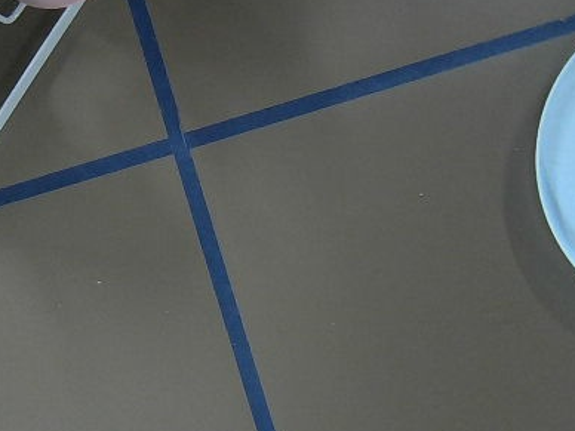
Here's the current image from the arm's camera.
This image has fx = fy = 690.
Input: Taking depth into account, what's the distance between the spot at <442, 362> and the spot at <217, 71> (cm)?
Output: 20.8
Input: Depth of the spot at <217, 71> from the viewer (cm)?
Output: 39.1
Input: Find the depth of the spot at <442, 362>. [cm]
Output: 39.9
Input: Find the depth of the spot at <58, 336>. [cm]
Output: 38.0
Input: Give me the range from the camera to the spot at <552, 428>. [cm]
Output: 40.4
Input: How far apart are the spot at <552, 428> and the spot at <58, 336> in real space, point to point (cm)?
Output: 28.2
